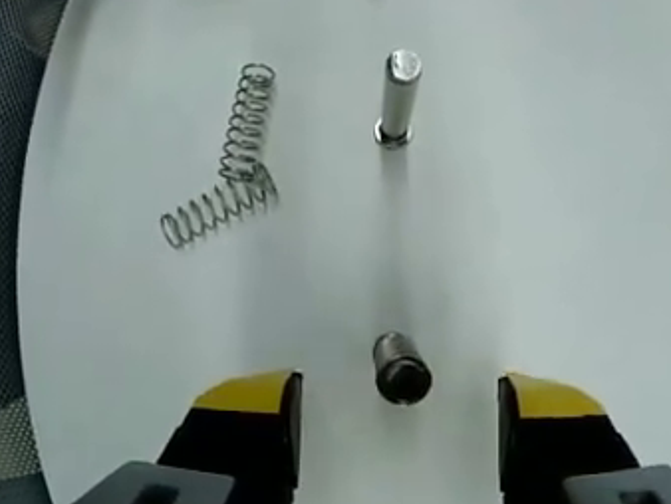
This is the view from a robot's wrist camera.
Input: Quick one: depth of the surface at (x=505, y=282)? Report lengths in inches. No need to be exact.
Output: 7
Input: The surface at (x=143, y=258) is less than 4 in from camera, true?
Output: no
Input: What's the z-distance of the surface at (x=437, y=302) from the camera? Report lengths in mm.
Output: 170
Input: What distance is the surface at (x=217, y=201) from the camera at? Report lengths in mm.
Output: 181
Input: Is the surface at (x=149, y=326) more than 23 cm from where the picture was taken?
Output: no
